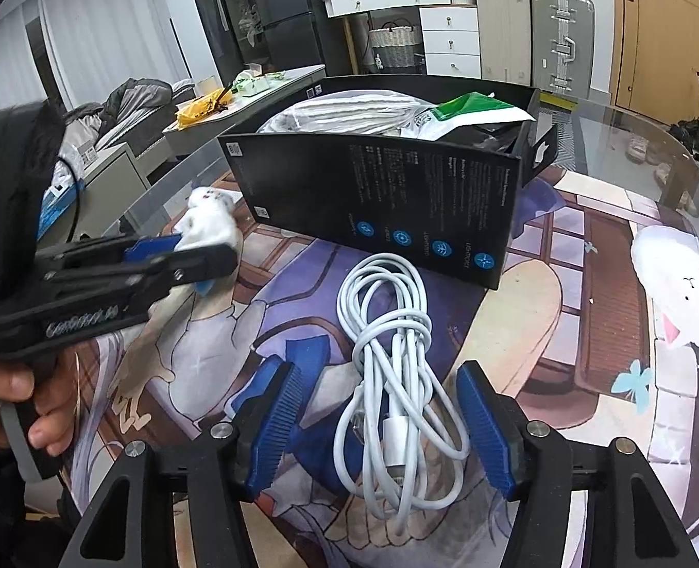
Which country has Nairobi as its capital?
Nairobi is the capital of Kenya.
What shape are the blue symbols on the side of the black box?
Round
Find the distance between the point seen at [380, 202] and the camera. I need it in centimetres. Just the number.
14.7
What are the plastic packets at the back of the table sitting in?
The open black box
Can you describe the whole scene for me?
A bundled white cable lies on a table covered with a colourful cartoon print, between two black gripper jaws with blue pads. Behind it is an open black box holding packets, and another gripper on the left is holding something small and white. Further back is a room with drawers, a suitcase and other furniture.
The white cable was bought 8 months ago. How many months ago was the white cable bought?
The white cable was bought 8 months ago.
